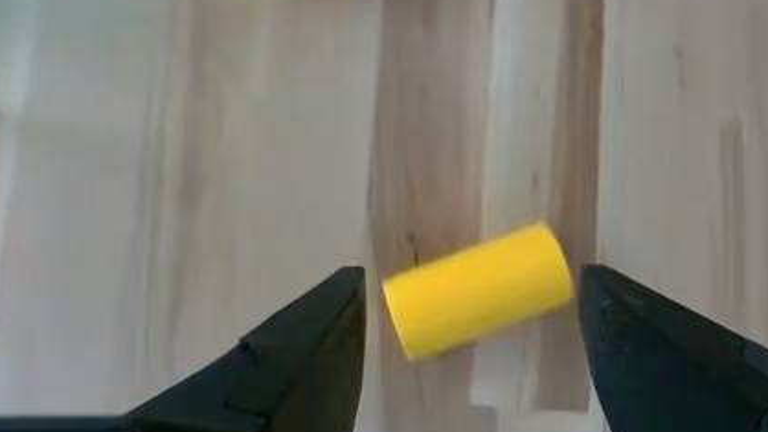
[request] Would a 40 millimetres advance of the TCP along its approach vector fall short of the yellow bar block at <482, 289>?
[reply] yes
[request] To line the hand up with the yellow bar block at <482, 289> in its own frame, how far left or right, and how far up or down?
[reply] Move the gripper 8 millimetres to the right and 42 millimetres down.
